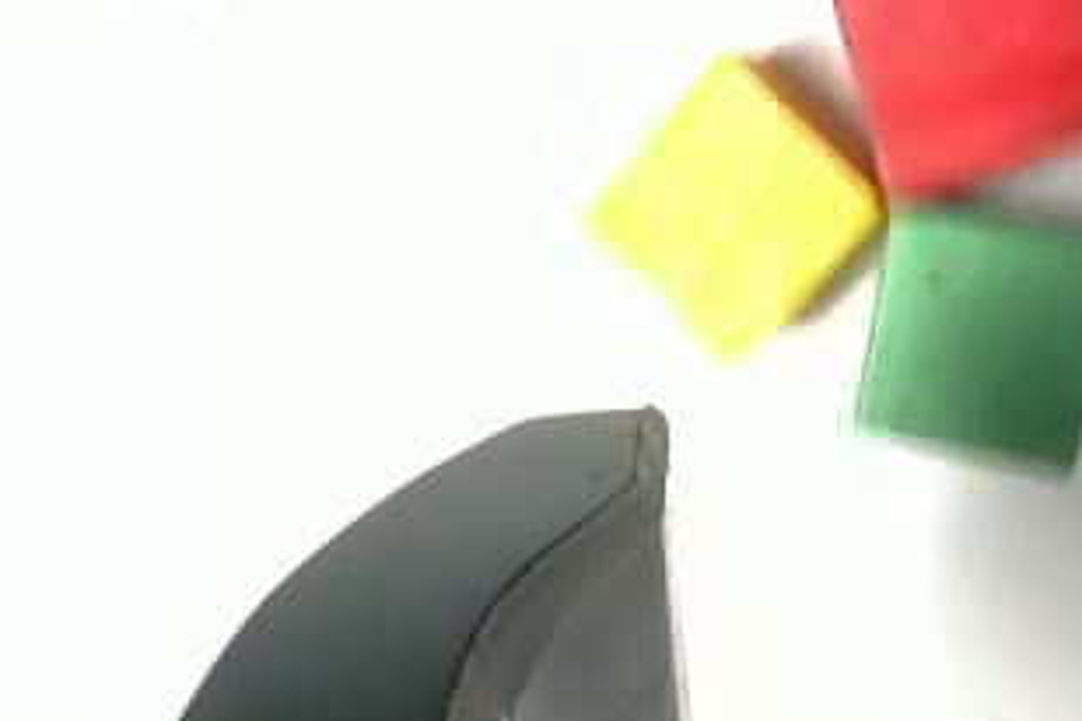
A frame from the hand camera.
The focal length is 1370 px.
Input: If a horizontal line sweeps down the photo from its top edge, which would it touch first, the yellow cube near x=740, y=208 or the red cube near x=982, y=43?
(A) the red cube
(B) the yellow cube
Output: A
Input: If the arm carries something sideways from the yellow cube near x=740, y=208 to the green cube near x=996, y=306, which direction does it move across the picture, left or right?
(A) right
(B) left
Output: A
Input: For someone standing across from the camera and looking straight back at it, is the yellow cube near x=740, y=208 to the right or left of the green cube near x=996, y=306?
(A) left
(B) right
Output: B
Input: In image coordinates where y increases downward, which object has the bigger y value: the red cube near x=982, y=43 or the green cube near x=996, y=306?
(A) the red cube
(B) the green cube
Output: B
